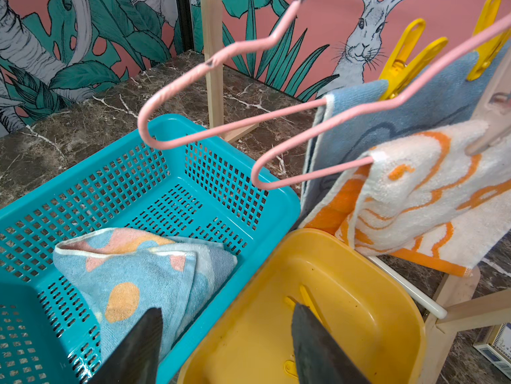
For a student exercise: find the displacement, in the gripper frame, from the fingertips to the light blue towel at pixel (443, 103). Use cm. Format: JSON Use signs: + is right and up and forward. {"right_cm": 19.4, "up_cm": 6.3, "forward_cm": 14.9}
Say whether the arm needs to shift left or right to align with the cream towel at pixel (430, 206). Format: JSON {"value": "right"}
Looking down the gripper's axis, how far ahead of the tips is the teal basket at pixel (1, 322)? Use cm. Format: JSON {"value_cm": 9.8}
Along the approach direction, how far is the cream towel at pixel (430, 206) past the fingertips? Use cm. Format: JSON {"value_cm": 10.2}
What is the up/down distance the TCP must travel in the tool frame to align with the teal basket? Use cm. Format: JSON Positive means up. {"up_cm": -14.8}
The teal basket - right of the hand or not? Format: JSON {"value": false}
